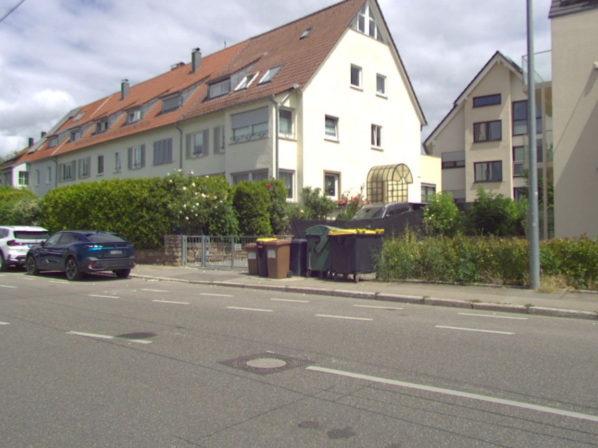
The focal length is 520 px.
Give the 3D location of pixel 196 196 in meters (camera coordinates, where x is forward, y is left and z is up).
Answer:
(18.89, 3.70, 0.97)

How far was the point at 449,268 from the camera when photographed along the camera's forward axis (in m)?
12.5

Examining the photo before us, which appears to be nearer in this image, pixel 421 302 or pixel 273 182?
pixel 421 302

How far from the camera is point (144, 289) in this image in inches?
549

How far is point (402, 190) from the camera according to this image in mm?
30581

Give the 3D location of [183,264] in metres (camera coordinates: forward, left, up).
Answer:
(18.52, 4.09, -1.38)

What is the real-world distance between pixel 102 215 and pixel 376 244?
1285 cm

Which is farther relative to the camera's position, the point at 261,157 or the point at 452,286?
the point at 261,157

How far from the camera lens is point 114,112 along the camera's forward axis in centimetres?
4462

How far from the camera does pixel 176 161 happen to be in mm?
32285

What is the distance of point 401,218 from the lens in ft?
66.6

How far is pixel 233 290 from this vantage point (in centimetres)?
1380

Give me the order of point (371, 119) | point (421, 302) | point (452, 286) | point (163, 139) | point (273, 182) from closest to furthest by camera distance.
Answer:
point (421, 302) < point (452, 286) < point (273, 182) < point (371, 119) < point (163, 139)

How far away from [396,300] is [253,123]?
1604 centimetres

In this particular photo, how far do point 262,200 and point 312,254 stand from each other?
288 inches

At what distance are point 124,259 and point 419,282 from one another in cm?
882

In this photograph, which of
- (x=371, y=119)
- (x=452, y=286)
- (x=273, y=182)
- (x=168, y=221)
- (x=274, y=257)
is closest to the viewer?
(x=452, y=286)

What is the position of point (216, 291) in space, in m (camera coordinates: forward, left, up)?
(13.47, 2.12, -1.69)

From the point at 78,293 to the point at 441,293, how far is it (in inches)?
340

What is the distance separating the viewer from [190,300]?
11.4 m

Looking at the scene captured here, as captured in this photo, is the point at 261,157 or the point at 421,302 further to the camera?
the point at 261,157

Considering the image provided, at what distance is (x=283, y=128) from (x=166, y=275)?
1042 centimetres

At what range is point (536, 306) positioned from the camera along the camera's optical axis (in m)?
9.49
